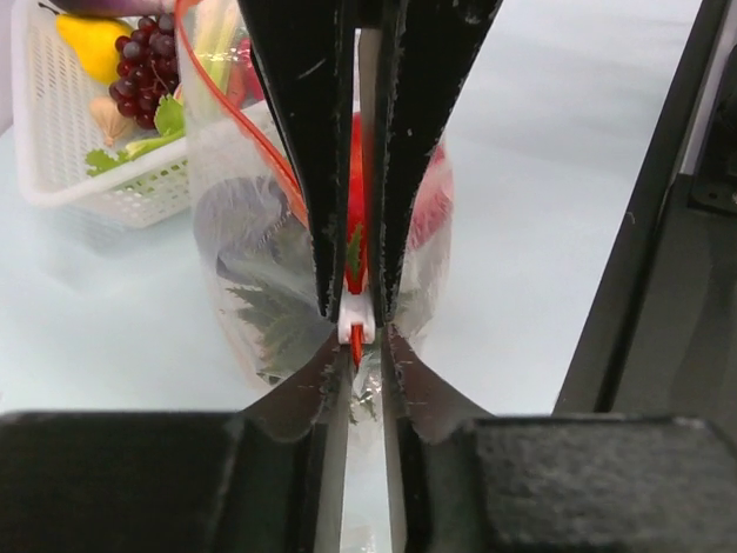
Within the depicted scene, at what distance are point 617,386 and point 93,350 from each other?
0.430 metres

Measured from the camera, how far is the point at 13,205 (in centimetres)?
50.6

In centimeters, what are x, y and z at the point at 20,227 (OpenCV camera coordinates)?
(-37.6, -5.3, 48.7)

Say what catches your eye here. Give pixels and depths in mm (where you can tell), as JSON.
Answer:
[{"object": "zipper", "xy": [232, 107]}, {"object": "red fruit", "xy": [431, 213]}, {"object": "yellow fruit", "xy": [91, 42], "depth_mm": 515}]

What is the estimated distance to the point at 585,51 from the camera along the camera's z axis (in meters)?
0.478

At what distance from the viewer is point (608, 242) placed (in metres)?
0.375

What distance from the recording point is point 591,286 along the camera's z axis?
35.9 centimetres

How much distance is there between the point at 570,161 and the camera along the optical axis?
418mm

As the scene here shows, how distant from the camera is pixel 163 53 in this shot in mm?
475

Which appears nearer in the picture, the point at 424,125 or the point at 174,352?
the point at 424,125

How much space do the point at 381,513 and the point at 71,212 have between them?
17.35 inches

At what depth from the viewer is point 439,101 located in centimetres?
8.8

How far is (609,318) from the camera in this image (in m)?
0.347

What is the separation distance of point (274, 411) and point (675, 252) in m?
0.386

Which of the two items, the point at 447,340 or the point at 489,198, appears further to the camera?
the point at 489,198

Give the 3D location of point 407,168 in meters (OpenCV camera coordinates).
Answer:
(0.008, -0.023, 0.096)

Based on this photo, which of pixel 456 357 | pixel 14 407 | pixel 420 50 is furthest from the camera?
pixel 14 407

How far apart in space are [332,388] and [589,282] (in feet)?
1.071
